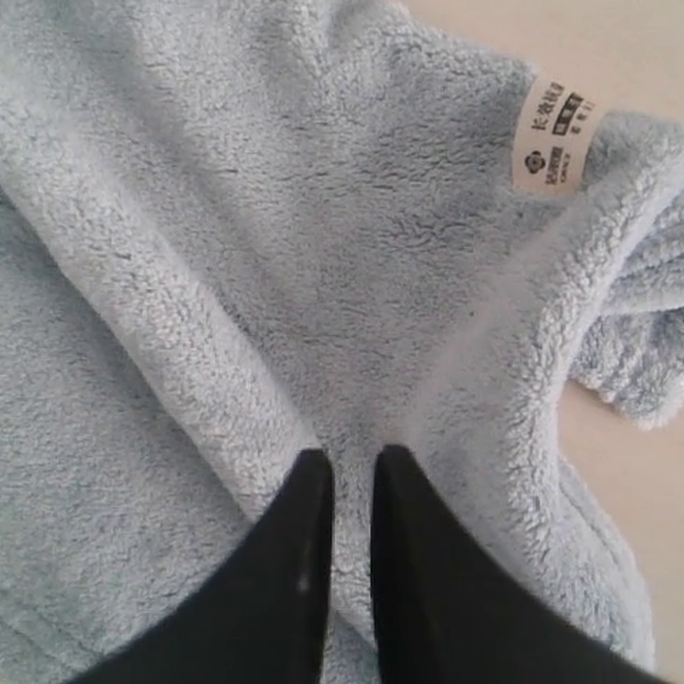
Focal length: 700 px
Should a person facing the camera turn left to look at the small white tag seen at <556, 124>? Yes.
Should a rope on the towel seen at <221, 235> be pulled rightwards to centre it in the frame? Yes.
